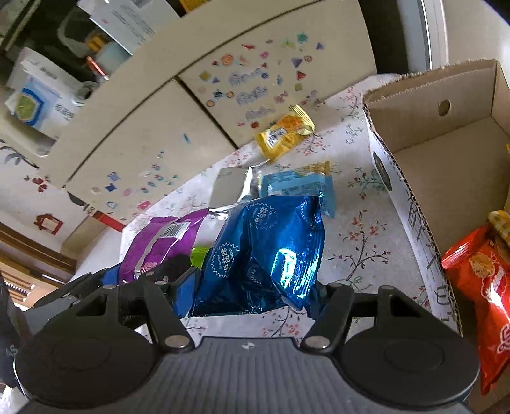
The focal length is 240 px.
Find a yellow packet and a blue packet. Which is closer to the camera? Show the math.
Yellow packet: pixel (275, 141), depth ≈ 29.5 cm
Blue packet: pixel (263, 262), depth ≈ 10.7 cm
Compare the depths: 10.7 < 29.5
Answer: blue packet
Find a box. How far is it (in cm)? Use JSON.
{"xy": [440, 125], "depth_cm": 16.6}
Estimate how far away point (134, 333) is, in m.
0.056
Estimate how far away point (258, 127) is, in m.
0.328
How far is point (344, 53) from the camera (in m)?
0.251
